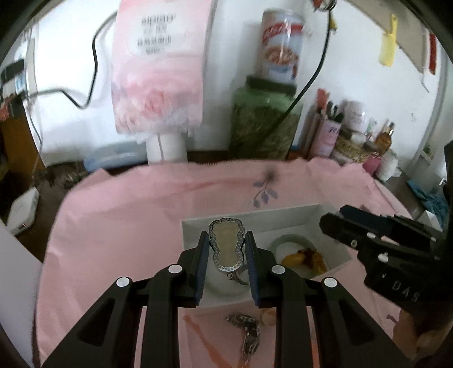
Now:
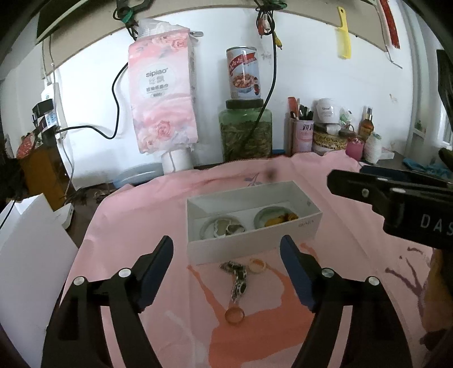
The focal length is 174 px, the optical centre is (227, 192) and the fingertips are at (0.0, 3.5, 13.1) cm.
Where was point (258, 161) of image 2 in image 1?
[274, 164]
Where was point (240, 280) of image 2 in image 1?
[252, 338]
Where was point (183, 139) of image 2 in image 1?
[180, 121]
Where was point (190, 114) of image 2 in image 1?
[196, 86]
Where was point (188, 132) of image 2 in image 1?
[190, 112]
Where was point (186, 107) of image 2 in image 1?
[193, 75]
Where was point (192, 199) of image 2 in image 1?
[188, 220]
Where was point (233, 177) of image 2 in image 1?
[241, 181]
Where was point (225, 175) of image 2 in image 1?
[231, 178]
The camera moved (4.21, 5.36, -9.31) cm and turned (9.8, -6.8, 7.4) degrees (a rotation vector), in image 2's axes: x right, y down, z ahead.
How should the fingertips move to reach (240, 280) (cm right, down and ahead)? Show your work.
Match in image 1: (252, 338)
Lens distortion: too large to triangulate
Depth ≈ 19.1 cm
Right of the camera ≈ 1.6 cm
Down from the camera ≈ 10.7 cm
From the fingertips = (right, down, depth) - fingertips = (1.6, 10.7, 19.1) - (0.0, 3.5, 13.1) = (1.6, 7.2, 6.0) cm
Would closing now pinch that exact spot? no
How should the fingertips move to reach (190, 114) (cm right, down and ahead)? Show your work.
Match in image 1: (196, 86)
Lens distortion: large, but it mostly cancels out here
With the camera's turn undone = (196, 86) rotated by (-9.8, 6.8, -7.4) degrees = (208, 128)
Shift in x = 208 - 190 = 18 px
Pixels from centre = 208 - 227 = -19 px
Depth = (focal length · move right - pixels from centre · move ahead) / shift = (174 · 4.21 - (-19) · (-9.31)) / 18 = (732.54 - 176.89) / 18 = 555.65 / 18 = 30.9 cm
Right of the camera ≈ -7.2 cm
Down from the camera ≈ -15.1 cm
From the fingertips = (right, down, depth) - fingertips = (-7.2, -15.1, 30.9) - (0.0, 3.5, 13.1) = (-7.2, -18.6, 17.8) cm
Would closing now pinch that exact spot? no
